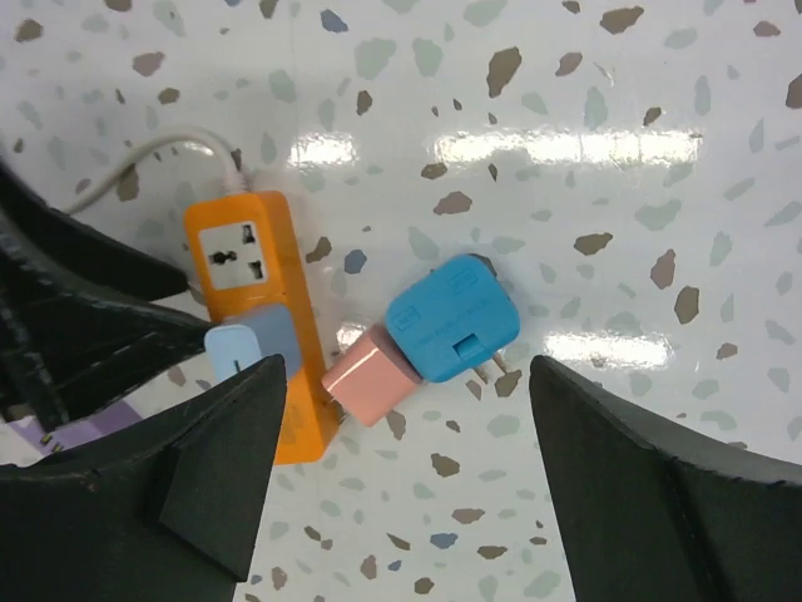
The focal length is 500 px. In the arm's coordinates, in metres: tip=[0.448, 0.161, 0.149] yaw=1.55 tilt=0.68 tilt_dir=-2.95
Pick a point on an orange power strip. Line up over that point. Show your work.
Orange power strip: pixel (243, 245)
Spot straight below the gripper: (448, 294)
Offset right in the picture ≈ -0.108 m
Offset up in the picture ≈ 0.027 m
Picture right, in the arm's axes = (cos(yaw), sin(yaw)) = (cos(1.55), sin(1.55)) = (0.021, 1.000)
Picture up, in the arm's axes = (-sin(yaw), cos(yaw)) = (-1.000, 0.021)
Move = offset right × picture right + offset up × picture up = -0.108 × (0.021, 1.000) + 0.027 × (-1.000, 0.021) = (-0.029, -0.107) m
Target = tip + move = (0.448, 0.161) + (-0.029, -0.107) = (0.419, 0.054) m
Distance to move = √((-0.029)² + (-0.107)²) = 0.111 m
Lined up before moving (within 0.02 m)? 0.111 ≥ 0.02, so no
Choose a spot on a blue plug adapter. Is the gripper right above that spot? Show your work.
Blue plug adapter: pixel (453, 319)
Spot straight below the gripper: (448, 294)
Offset right in the picture ≈ 0.003 m
Offset up in the picture ≈ -0.013 m
Picture right, in the arm's axes = (cos(yaw), sin(yaw)) = (cos(1.55), sin(1.55)) = (0.021, 1.000)
Picture up, in the arm's axes = (-sin(yaw), cos(yaw)) = (-1.000, 0.021)
Move = offset right × picture right + offset up × picture up = 0.003 × (0.021, 1.000) + (-0.013) × (-1.000, 0.021) = (0.013, 0.003) m
Target = tip + move = (0.448, 0.161) + (0.013, 0.003) = (0.461, 0.164) m
Distance to move = √(0.013² + 0.003²) = 0.013 m
Lined up (within 0.02 m)? 0.013 < 0.02, so yes
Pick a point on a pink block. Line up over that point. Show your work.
Pink block: pixel (371, 379)
Spot straight below the gripper: (448, 294)
Offset right in the picture ≈ -0.041 m
Offset up in the picture ≈ -0.048 m
Picture right, in the arm's axes = (cos(yaw), sin(yaw)) = (cos(1.55), sin(1.55)) = (0.021, 1.000)
Picture up, in the arm's axes = (-sin(yaw), cos(yaw)) = (-1.000, 0.021)
Move = offset right × picture right + offset up × picture up = -0.041 × (0.021, 1.000) + (-0.048) × (-1.000, 0.021) = (0.047, -0.042) m
Target = tip + move = (0.448, 0.161) + (0.047, -0.042) = (0.495, 0.119) m
Distance to move = √(0.047² + (-0.042)²) = 0.063 m
Lined up before moving (within 0.02 m)? 0.063 ≥ 0.02, so no
